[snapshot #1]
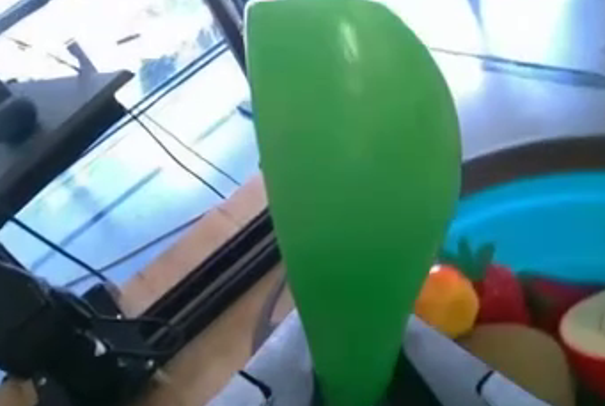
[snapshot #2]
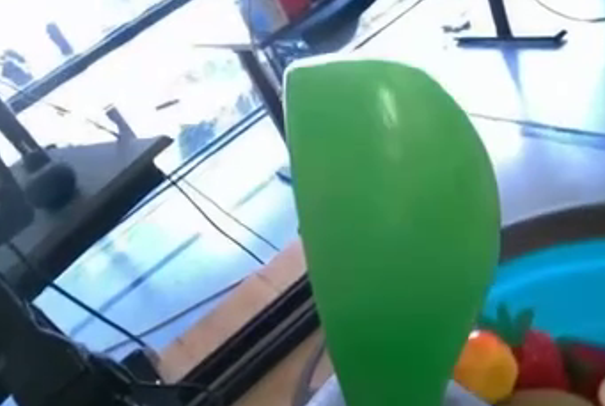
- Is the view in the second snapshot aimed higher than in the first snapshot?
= yes
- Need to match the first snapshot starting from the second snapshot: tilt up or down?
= down
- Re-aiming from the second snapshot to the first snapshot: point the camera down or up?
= down
